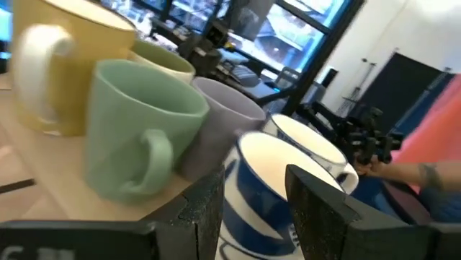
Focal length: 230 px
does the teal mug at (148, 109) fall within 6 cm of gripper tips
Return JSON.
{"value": false}
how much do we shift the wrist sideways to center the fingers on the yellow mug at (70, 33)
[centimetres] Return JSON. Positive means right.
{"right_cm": -13.3}
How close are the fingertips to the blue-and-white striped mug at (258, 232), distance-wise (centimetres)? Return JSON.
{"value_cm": 4.4}
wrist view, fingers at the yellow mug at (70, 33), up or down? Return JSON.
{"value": "up"}
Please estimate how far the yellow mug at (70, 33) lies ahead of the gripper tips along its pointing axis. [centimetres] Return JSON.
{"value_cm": 9.3}
